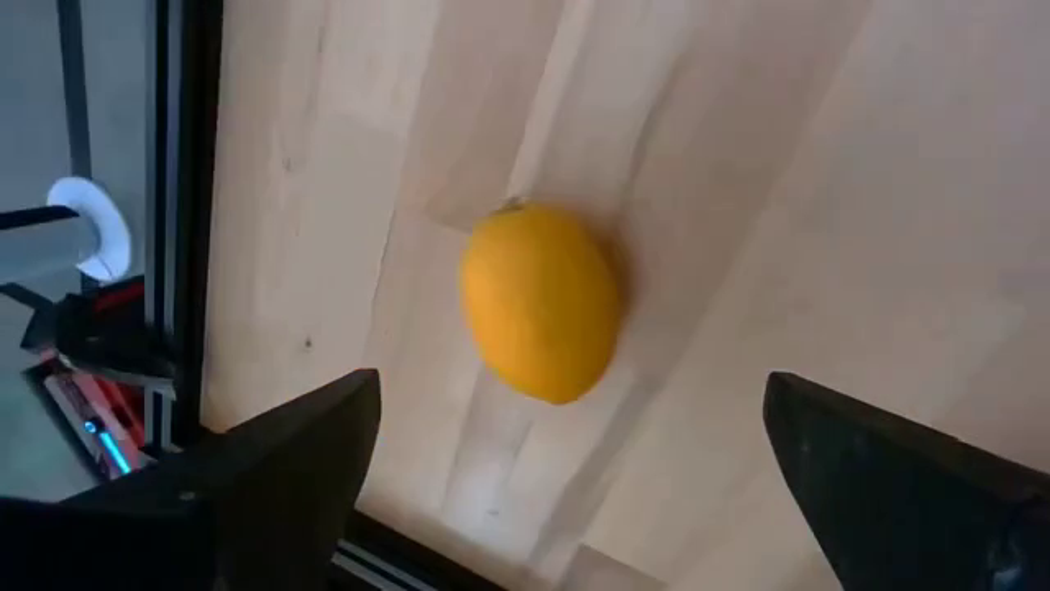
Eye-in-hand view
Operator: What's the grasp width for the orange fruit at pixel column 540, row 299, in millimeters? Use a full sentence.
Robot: A gripper closing on the orange fruit at pixel column 540, row 299 needs an opening of about 57 mm.
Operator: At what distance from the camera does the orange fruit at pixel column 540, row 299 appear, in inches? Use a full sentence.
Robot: The distance between the lens and the orange fruit at pixel column 540, row 299 is 7.5 in.
